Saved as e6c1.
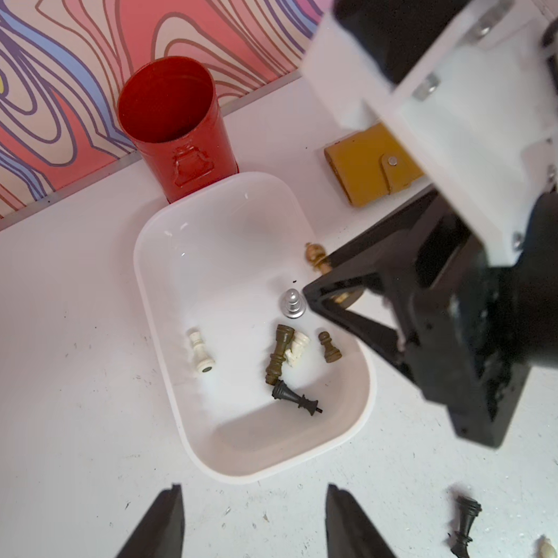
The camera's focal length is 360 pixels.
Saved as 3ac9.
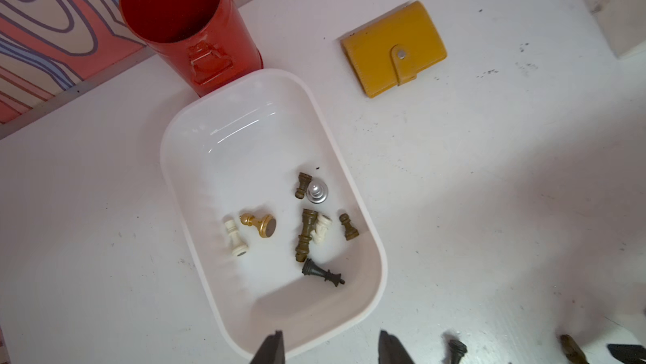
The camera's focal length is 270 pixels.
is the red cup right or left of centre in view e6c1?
left

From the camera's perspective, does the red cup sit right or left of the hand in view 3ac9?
left

